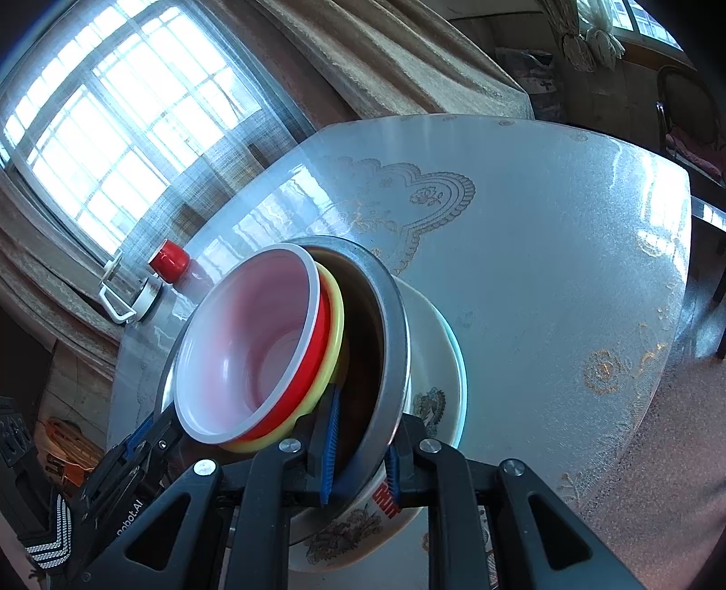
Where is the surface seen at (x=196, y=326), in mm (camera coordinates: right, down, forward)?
(-102, 7, 156)

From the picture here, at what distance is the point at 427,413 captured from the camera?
0.380 feet

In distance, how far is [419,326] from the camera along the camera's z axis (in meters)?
0.142

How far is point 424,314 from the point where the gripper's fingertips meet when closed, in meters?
0.053

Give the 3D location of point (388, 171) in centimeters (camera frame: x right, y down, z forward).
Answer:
(4.4, -19.9, 34.5)

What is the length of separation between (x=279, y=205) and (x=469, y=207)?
35.6cm

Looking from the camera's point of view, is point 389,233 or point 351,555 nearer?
point 351,555

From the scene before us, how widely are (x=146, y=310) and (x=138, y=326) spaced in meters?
0.073

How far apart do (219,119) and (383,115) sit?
2.045 feet

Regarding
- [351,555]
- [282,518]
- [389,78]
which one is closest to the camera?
[282,518]

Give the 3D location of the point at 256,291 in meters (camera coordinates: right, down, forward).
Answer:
(-0.062, -0.015, 0.163)

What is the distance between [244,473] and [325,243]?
11.7cm

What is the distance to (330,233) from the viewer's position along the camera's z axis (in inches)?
12.46

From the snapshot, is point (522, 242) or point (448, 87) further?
point (448, 87)

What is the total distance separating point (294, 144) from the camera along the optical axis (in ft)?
3.106

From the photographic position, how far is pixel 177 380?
135 mm

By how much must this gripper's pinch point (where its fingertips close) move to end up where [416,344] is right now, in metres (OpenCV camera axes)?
(0.029, -0.022, 0.010)

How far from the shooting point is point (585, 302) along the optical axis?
0.135 meters

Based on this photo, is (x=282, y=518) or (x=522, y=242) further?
(x=522, y=242)

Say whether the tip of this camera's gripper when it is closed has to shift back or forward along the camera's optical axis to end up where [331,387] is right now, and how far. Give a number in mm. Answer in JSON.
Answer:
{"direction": "back", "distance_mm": 24}

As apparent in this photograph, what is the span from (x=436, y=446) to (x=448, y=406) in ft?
0.128

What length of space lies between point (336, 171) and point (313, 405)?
43.4cm

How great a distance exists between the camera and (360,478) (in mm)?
78

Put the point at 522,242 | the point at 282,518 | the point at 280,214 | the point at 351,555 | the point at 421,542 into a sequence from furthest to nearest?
1. the point at 280,214
2. the point at 522,242
3. the point at 421,542
4. the point at 351,555
5. the point at 282,518

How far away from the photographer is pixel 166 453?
0.119m

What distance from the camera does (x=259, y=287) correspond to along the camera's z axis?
0.161 meters

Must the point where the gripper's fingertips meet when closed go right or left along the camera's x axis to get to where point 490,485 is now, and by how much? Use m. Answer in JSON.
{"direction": "right", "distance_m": 0.037}
